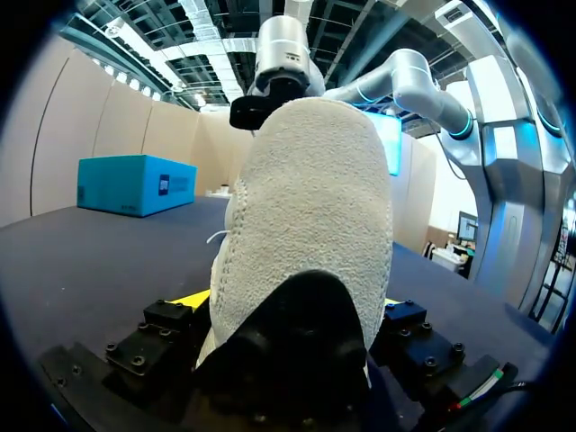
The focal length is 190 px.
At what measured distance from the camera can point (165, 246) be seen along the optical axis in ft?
0.747

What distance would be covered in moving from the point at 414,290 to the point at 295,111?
24.6cm

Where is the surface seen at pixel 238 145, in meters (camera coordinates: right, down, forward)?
(-0.601, -0.947, 2.226)

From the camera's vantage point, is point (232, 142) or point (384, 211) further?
point (232, 142)

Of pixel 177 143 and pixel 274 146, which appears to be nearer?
pixel 274 146

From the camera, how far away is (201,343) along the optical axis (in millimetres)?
67

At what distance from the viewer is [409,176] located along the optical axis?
2.135 metres

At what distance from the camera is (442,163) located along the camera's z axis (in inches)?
86.83

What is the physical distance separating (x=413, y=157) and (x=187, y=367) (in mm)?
2887

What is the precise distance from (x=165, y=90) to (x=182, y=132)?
134.35 inches

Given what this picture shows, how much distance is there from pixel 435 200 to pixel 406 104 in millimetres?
2838

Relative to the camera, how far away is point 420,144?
2.125 metres

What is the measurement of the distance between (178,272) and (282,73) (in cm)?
30.7

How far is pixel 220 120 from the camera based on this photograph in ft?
7.308

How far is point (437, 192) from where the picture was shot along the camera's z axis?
2277mm

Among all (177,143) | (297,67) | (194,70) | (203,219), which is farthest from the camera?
(194,70)

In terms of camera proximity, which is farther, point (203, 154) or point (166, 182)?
point (203, 154)

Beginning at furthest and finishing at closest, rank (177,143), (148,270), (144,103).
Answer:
(177,143)
(144,103)
(148,270)

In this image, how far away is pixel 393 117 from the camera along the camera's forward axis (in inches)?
62.93

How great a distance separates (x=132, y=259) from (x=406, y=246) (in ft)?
9.530

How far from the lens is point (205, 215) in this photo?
0.478 metres

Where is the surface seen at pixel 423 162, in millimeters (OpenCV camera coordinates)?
(2014, -852, 2180)

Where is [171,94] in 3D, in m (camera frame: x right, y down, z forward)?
(-3.273, -3.591, 3.782)
